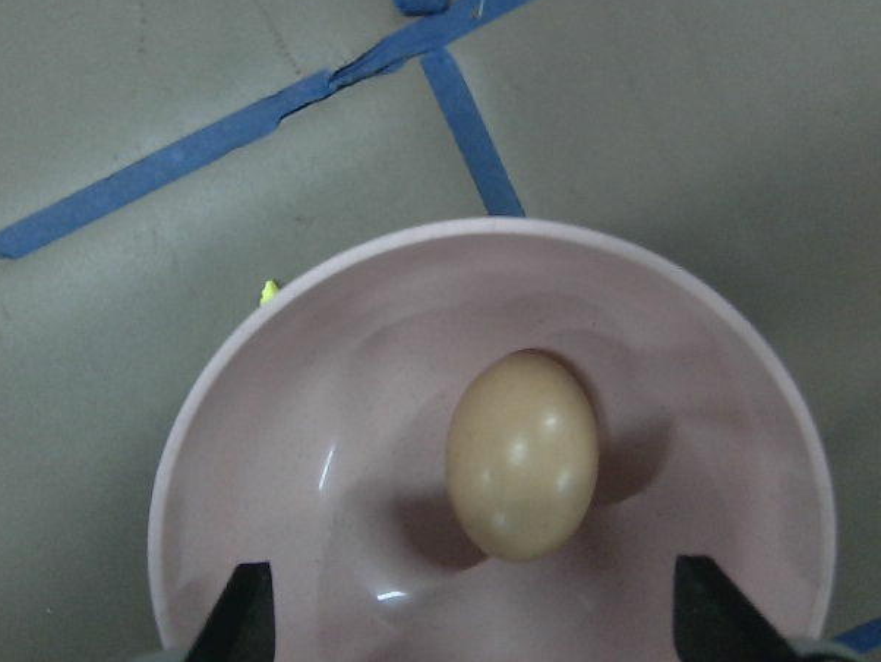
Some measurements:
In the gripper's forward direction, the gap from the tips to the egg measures 0.016m.
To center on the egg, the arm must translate right.
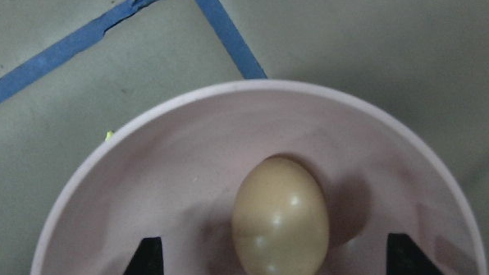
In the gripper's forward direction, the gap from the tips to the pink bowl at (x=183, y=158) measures 0.013m.
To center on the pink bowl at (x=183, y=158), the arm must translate left.
